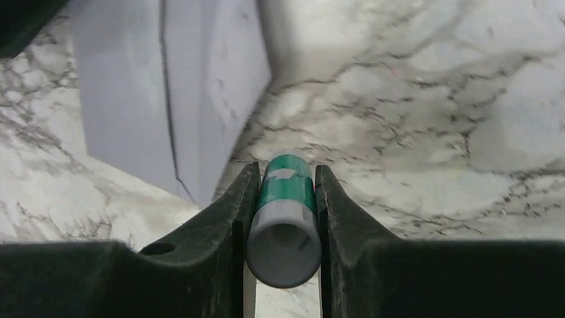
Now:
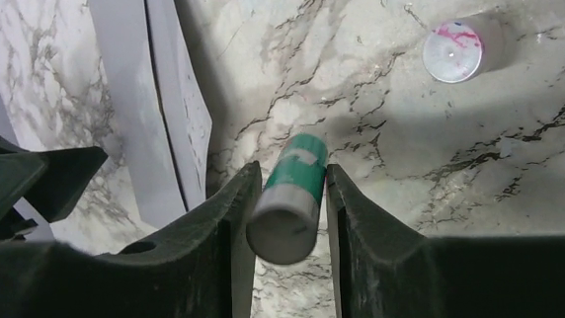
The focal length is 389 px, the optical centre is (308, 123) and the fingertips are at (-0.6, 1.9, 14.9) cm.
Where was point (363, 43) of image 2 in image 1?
[492, 37]
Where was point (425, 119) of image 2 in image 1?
[534, 124]
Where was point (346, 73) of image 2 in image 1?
[458, 61]
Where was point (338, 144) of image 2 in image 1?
[419, 127]
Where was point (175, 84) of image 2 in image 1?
[196, 13]
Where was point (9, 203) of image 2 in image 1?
out of view
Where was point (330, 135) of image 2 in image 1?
[412, 117]
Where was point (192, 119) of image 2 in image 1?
[234, 63]
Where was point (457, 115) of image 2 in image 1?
out of view
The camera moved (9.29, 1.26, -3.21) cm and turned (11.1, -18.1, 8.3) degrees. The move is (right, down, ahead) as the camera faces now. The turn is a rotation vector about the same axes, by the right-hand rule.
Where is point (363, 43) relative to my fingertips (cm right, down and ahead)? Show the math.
Same point in image 1: (492, 37)
Lens distortion: small
With the camera's turn undone = (492, 37) rotated by (-11.1, 18.1, -8.3) degrees = (652, 63)
Disparity in x = 652 - 363 = 289 px
Pixels from centre = 652 - 308 = 344 px
Depth = (focal length × move right - pixels from centre × move ahead) / disparity = (389 × 9.29 - 344 × (-3.21)) / 289 = (3613.81 - (-1104.24)) / 289 = 4718.05 / 289 = 16.3 cm
Right of the camera = (x - centre x) × depth / focal length = (363 - 308) × 16.3 / 389 = 2.3 cm
Down from the camera = (y - centre y) × depth / focal length = (43 - 123) × 16.3 / 389 = -3.4 cm
Offset = (right, down, depth) - fingertips = (2.3, -3.4, 16.3) - (-0.6, 1.9, 14.9) = (2.9, -5.3, 1.4) cm
Between the fingers? no
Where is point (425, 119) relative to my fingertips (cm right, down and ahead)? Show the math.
Same point in image 1: (534, 124)
Lens distortion: small
With the camera's turn undone = (534, 124) rotated by (-11.1, 18.1, -8.3) degrees = (752, 158)
Disparity in x = 752 - 425 = 327 px
Pixels from centre = 752 - 308 = 444 px
Depth = (focal length × move right - pixels from centre × move ahead) / disparity = (389 × 9.29 - 444 × (-3.21)) / 327 = (3613.81 - (-1425.24)) / 327 = 5039.05 / 327 = 15.4 cm
Right of the camera = (x - centre x) × depth / focal length = (425 - 308) × 15.4 / 389 = 4.6 cm
Down from the camera = (y - centre y) × depth / focal length = (119 - 123) × 15.4 / 389 = -0.2 cm
Offset = (right, down, depth) - fingertips = (4.6, -0.2, 15.4) - (-0.6, 1.9, 14.9) = (5.2, -2.1, 0.5) cm
Between the fingers? no
